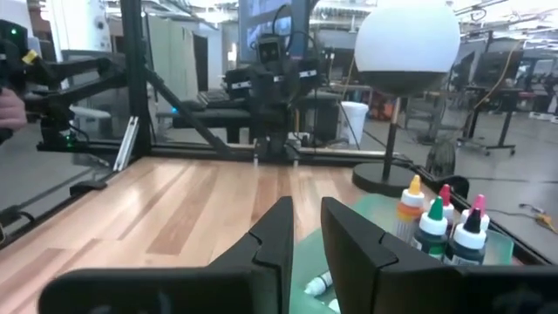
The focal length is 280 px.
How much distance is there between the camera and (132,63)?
27.12 inches

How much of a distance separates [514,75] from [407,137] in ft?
5.595

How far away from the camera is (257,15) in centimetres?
126.6

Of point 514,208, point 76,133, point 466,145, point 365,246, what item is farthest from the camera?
point 466,145

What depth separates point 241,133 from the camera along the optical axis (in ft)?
3.847

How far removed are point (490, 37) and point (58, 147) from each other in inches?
214.54

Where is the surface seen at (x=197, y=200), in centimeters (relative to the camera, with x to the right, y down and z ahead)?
(-15.6, 7.9, 54.0)

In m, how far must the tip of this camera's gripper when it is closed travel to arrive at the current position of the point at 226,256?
0.051

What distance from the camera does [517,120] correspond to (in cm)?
473.1

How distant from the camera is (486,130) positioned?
4.545 meters

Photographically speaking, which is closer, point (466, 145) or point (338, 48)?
point (338, 48)

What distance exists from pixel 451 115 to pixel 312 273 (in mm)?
5352

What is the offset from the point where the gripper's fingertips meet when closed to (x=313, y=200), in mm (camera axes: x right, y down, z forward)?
(58, 65, 463)

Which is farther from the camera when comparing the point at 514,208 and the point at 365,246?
the point at 514,208

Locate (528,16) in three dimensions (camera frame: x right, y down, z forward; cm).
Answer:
(348.3, -199.2, 392.0)

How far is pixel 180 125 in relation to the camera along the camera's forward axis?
1.099 meters

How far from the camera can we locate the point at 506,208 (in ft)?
8.219

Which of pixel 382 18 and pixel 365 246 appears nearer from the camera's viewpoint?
pixel 365 246

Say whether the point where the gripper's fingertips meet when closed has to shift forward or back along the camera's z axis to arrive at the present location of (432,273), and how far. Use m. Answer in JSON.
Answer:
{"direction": "back", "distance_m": 0.068}

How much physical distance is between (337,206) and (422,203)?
0.335m

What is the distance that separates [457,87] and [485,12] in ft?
3.654

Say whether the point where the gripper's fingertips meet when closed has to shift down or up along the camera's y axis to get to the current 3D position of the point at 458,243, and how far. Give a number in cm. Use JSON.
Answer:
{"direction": "down", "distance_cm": 7.2}

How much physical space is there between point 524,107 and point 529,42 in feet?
3.042

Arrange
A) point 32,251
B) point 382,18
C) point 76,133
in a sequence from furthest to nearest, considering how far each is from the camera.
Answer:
point 76,133 → point 382,18 → point 32,251

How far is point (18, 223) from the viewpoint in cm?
40.9

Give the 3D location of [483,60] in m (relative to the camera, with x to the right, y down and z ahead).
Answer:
(3.145, -1.514, 4.313)

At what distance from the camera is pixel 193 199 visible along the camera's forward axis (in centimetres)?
54.4
